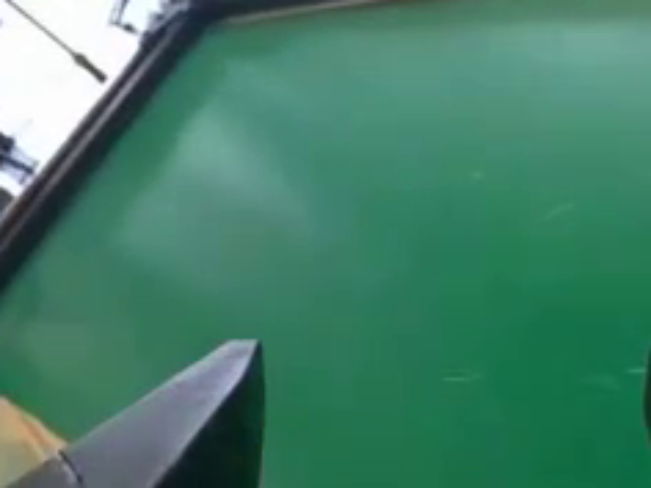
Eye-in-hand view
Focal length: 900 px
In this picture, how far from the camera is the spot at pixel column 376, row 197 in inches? 15.3
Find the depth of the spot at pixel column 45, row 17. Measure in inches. 140.1
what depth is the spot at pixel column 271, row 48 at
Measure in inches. 24.5
